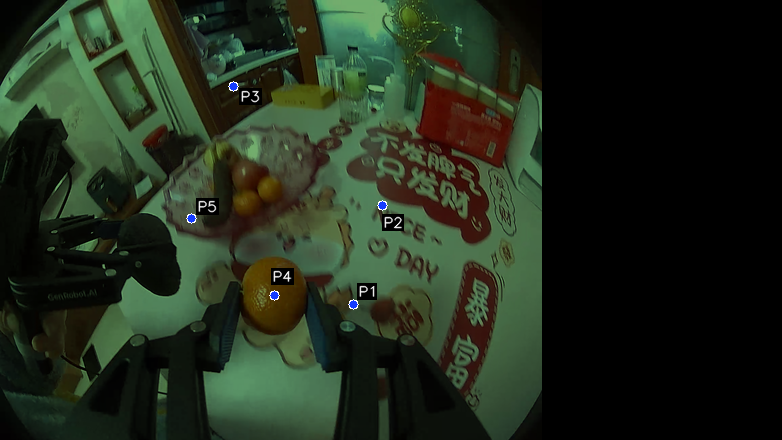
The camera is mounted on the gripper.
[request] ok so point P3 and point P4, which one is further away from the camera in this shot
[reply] Ranking point P3 and point P4 by depth, the farther comes out as point P3.
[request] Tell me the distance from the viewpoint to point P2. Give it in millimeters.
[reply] From where the picture was taken, point P2 is about 303 mm away.
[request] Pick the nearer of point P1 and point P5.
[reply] Of point P1 and point P5, the shallower in depth is point P1.
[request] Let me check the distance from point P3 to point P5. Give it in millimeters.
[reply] The distance of point P3 from point P5 is about 1374 mm.
